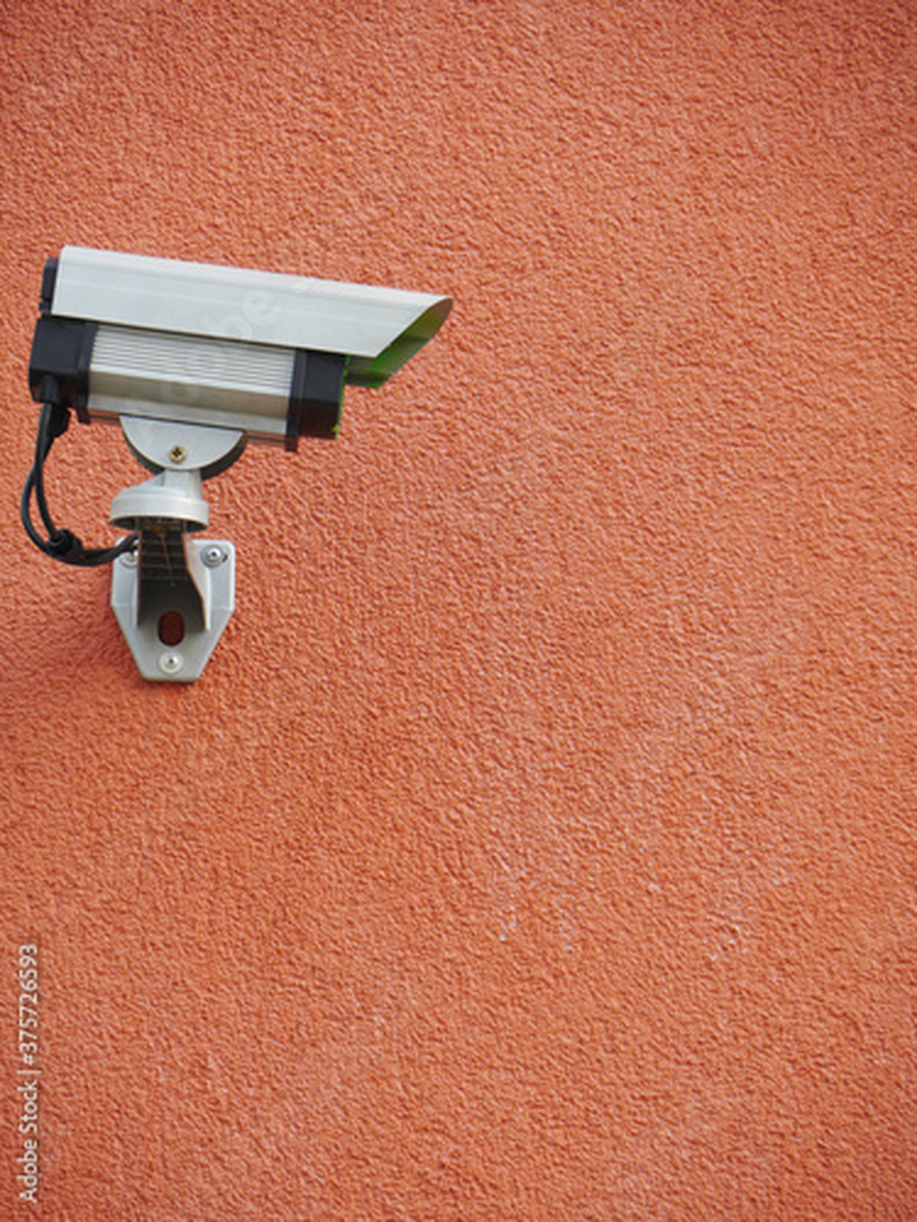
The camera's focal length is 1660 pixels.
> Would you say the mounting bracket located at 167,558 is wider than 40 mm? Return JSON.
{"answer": true}
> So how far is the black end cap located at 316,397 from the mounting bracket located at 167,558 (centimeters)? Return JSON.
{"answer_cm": 16.1}
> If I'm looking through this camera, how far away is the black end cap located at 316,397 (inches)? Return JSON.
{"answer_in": 38.6}
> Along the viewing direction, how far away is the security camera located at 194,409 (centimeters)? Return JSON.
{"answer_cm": 98.5}
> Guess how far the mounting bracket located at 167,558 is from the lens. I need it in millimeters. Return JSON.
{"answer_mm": 1063}
